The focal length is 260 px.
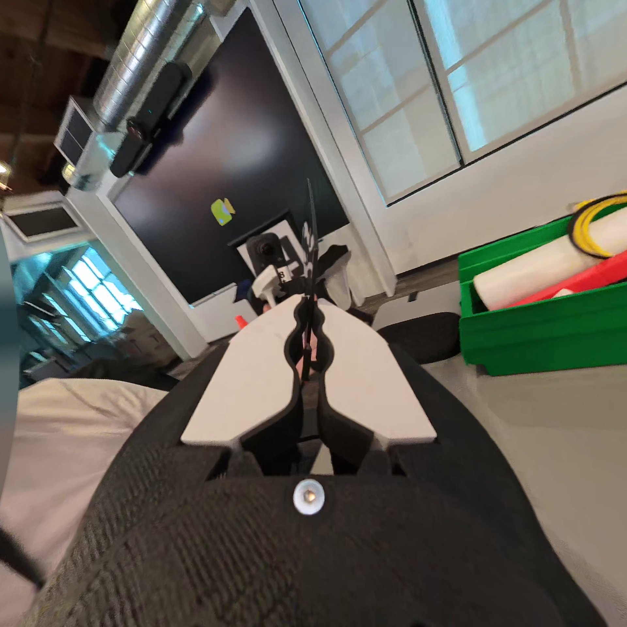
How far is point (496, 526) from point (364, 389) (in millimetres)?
38

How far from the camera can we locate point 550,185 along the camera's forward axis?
6.804 feet

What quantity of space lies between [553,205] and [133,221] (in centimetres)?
331.3

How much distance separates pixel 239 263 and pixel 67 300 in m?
4.726

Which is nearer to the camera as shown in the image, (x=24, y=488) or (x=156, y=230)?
(x=24, y=488)

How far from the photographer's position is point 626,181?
74.76 inches

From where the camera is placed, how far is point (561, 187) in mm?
2051

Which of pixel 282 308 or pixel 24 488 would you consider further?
pixel 24 488

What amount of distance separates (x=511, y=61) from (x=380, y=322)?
8.414 ft

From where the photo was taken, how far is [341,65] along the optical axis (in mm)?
2284

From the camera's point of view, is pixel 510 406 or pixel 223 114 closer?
pixel 510 406

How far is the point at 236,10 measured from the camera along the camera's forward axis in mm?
2099

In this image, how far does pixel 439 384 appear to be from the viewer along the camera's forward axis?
0.079 m

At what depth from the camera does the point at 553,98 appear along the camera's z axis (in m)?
1.896

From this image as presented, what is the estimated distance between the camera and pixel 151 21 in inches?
75.44

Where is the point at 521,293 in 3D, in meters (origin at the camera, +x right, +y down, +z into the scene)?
(0.295, -0.029, 0.374)

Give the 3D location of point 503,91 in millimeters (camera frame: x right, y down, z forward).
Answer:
(1427, -1671, 1980)

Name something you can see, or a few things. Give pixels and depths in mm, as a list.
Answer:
- white roll [542,264]: 357 mm
